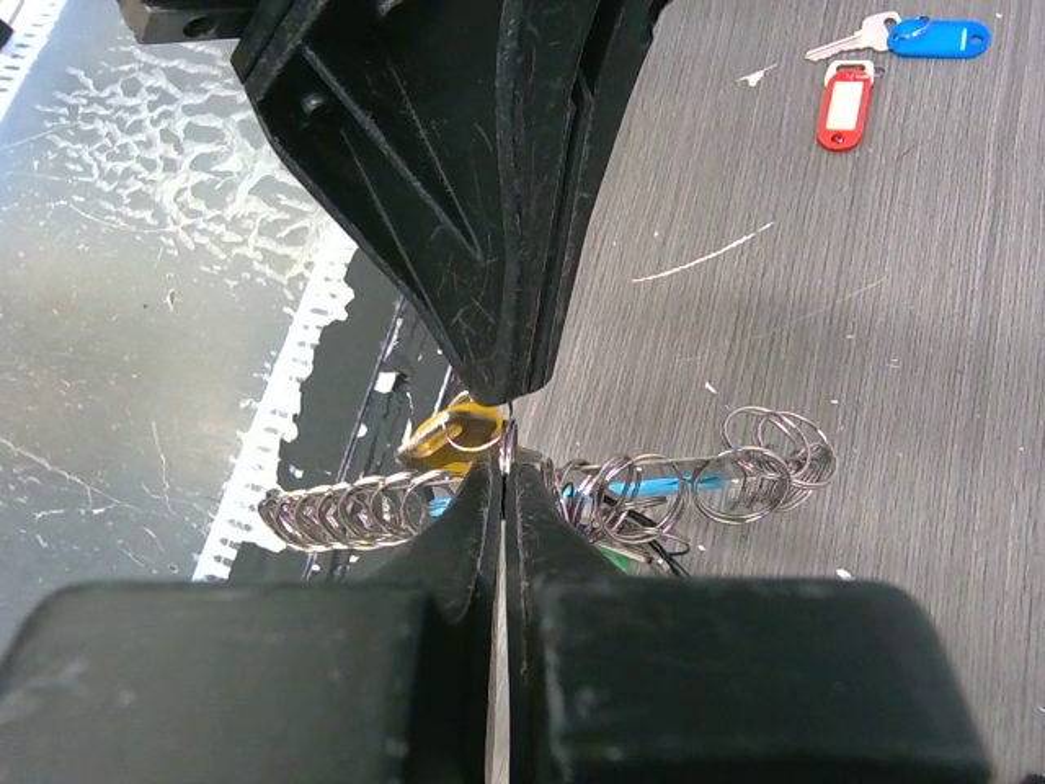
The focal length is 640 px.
- If the blue-tagged key near <923, 36> were slid sideways to the farther side edge of the photo, which edge would it reach, right or left?
= left
- Is the strip of image to the left of the red-tagged key near <851, 77> narrower than the strip to its right?
= no
